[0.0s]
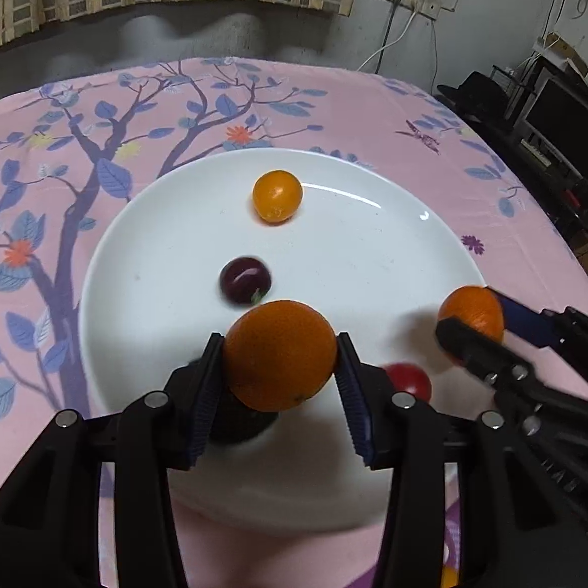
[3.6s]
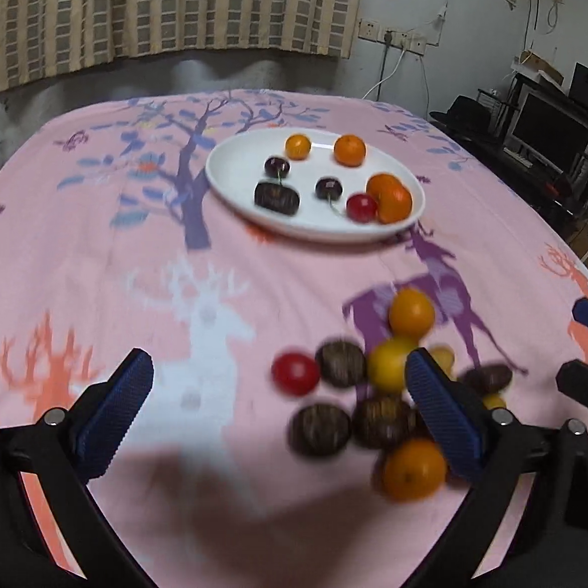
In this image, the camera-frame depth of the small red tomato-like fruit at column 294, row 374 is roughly 17.2 centimetres.
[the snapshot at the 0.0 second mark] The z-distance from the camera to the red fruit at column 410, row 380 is 13.9 centimetres.
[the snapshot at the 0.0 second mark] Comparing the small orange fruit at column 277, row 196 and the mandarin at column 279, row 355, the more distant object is the small orange fruit.
